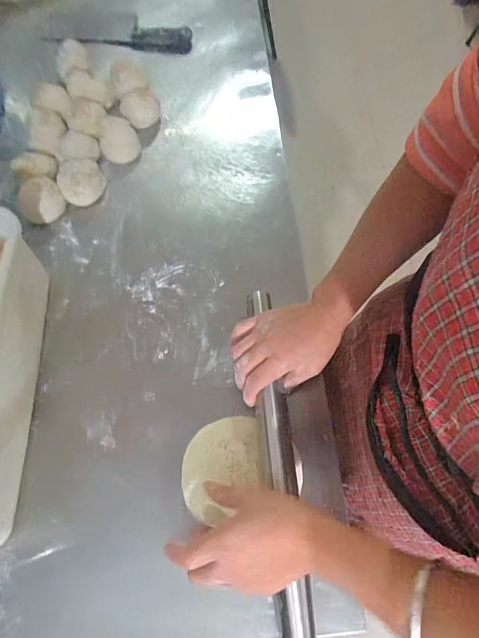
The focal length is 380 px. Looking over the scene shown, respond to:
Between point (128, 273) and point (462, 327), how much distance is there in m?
0.432

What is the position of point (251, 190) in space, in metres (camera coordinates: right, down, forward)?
(0.018, -0.196, 0.578)

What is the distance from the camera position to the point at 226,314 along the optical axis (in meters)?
0.504

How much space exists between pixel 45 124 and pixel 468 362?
2.043 feet

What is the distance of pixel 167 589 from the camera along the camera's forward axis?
1.289 ft

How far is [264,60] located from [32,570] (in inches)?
32.42

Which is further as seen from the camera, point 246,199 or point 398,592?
point 246,199

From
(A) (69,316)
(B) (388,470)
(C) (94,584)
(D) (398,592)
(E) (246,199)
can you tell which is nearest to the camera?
(D) (398,592)

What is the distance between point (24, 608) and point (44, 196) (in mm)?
484

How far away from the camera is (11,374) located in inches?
16.13

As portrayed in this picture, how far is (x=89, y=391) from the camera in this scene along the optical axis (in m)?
0.461

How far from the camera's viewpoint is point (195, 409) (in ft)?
1.496

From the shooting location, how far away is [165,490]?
43.0cm

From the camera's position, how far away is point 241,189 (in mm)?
577

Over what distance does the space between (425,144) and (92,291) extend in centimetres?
41.5

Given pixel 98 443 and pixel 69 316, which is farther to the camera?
pixel 69 316

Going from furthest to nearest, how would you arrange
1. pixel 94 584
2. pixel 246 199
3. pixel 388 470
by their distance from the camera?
pixel 246 199, pixel 94 584, pixel 388 470

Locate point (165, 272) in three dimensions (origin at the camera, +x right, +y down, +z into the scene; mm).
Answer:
(-102, -64, 522)

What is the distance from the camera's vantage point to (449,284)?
18.6 cm

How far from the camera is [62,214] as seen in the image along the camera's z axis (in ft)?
1.807

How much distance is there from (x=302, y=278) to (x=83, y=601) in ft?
1.559

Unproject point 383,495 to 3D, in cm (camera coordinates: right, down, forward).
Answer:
(15.1, 18.6, 39.9)

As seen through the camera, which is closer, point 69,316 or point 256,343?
point 256,343
